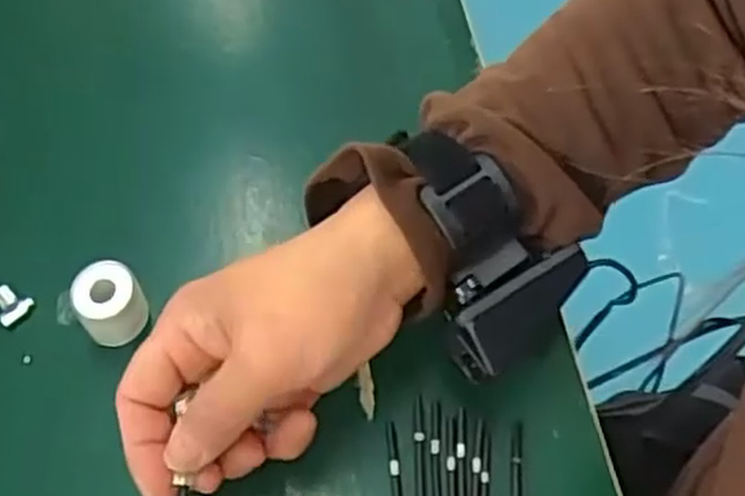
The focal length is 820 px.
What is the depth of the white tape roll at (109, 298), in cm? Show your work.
Edge pixels: (108, 260), (108, 348)
Real span ~ 4.1 cm
Apparent span = 348 - 260 = 88 px
Distance from the camera = focal length * real span / apparent span = 820 * 4.1 / 88 = 38.2 cm
